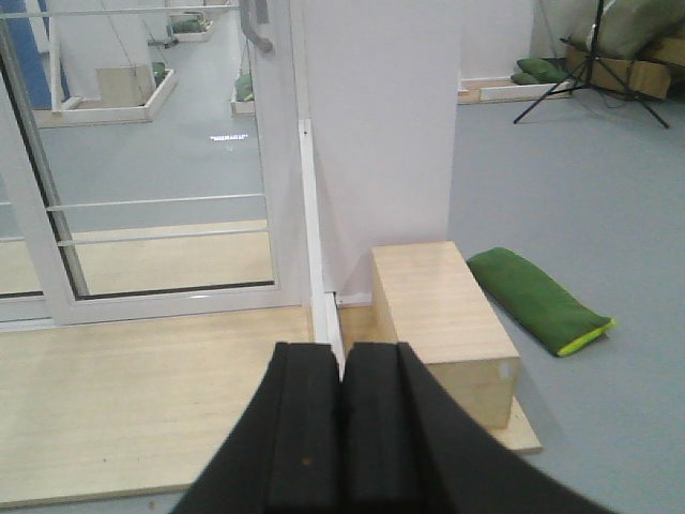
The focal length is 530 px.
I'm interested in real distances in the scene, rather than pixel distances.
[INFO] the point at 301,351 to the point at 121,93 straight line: 135 cm
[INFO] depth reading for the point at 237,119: 136 cm
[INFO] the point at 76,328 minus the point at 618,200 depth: -71 cm
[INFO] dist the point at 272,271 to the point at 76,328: 59 cm
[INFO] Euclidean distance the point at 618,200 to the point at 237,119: 172 cm
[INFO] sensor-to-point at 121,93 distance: 130 cm
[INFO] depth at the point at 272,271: 160 cm
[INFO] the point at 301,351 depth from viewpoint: 12 cm
